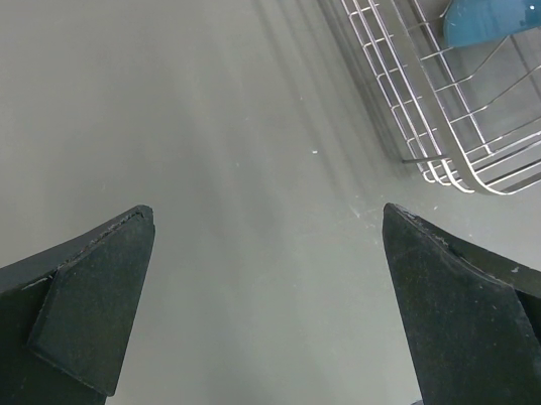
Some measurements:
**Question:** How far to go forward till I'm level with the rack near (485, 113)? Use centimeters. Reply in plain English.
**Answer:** For the fingertips to be even with the rack near (485, 113), the arm must advance 19.5 centimeters.

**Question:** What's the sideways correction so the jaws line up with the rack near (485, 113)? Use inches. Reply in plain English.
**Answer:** Seen from the wrist camera, the rack near (485, 113) is offset from the fingertips by 8.2 inches right.

